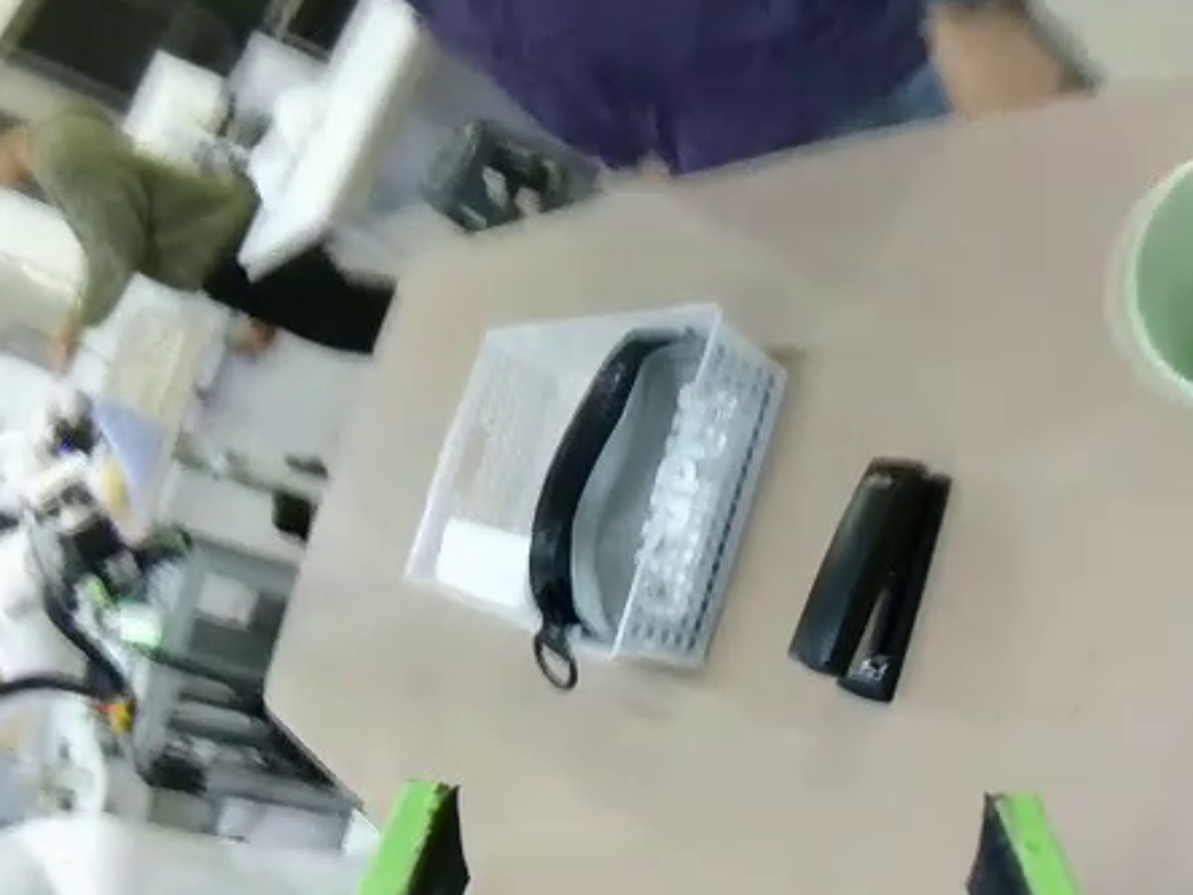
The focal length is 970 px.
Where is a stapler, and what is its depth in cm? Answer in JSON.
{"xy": [869, 579], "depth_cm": 44.9}
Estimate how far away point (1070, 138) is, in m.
0.479
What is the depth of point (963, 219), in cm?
52.5
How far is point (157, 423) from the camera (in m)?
2.082
